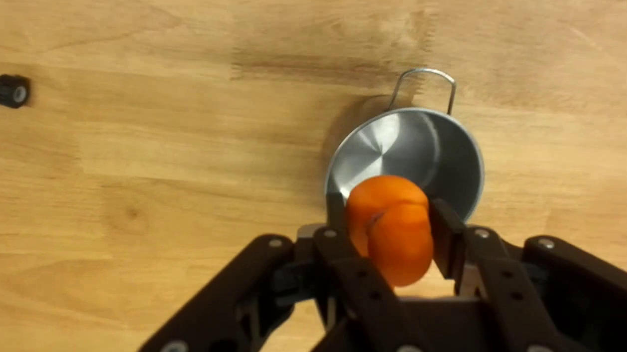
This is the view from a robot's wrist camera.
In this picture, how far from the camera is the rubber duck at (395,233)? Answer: 14.1 cm
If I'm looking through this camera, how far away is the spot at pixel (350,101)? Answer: 26.5 cm
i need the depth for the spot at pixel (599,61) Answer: 25.9 cm
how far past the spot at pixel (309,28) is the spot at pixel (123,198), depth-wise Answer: 4.3 cm
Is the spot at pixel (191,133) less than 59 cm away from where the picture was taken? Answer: yes
